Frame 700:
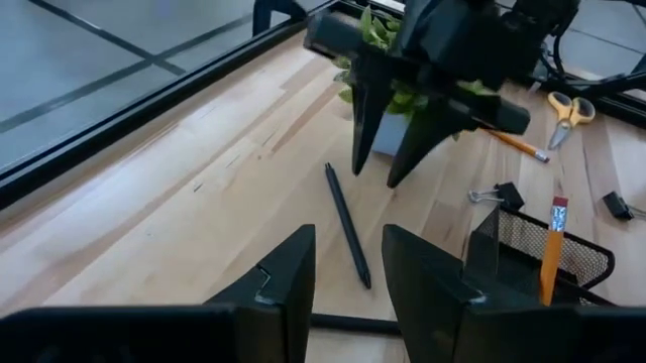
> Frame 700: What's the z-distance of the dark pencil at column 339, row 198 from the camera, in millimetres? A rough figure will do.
Approximately 328 millimeters.
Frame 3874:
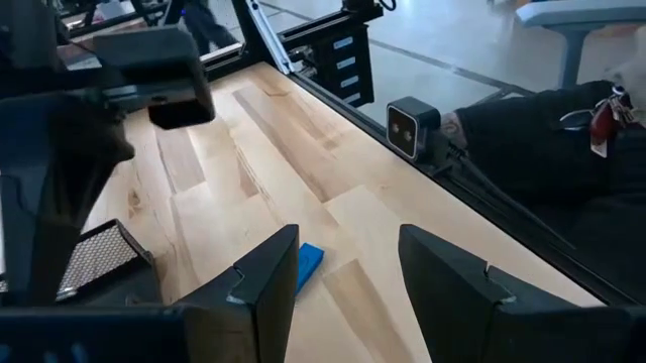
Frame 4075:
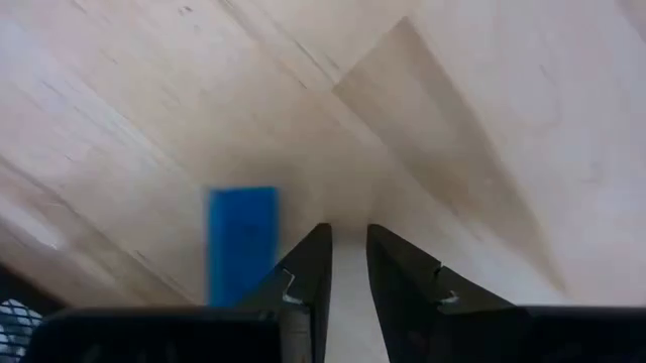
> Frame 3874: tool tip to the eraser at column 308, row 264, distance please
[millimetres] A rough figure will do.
Approximately 149 millimeters.
